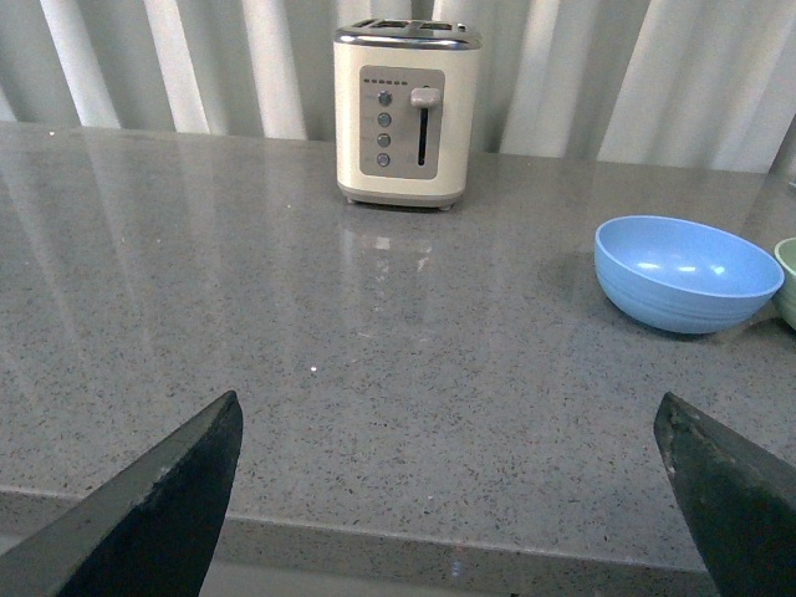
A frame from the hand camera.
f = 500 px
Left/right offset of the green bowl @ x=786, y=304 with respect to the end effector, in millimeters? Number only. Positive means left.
-289
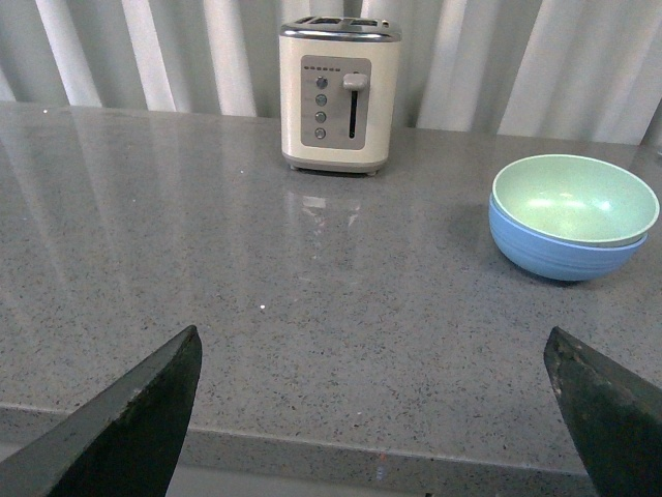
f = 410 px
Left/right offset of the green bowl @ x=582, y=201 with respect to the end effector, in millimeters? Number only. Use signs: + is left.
-252
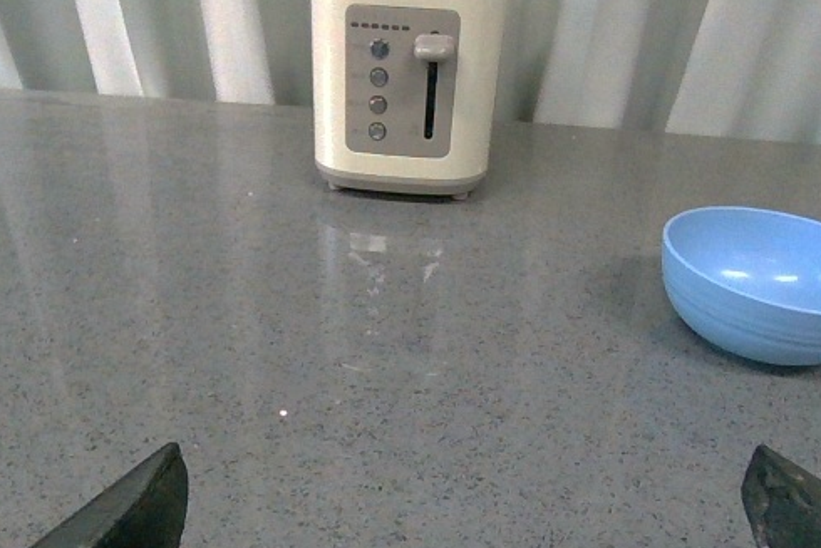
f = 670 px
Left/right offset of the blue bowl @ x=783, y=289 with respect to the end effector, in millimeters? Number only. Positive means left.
-241
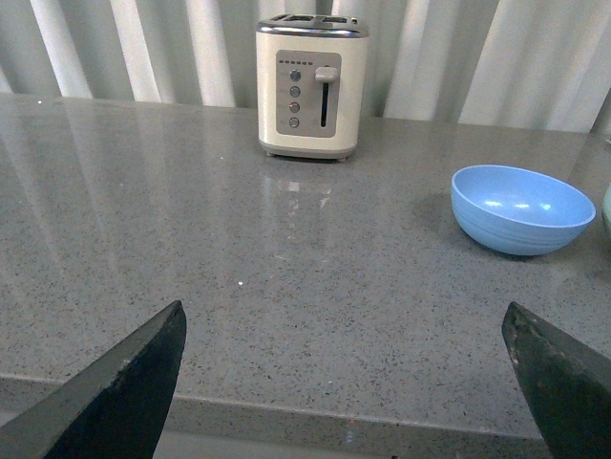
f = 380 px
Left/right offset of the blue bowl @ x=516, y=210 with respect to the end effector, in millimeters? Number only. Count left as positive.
-234
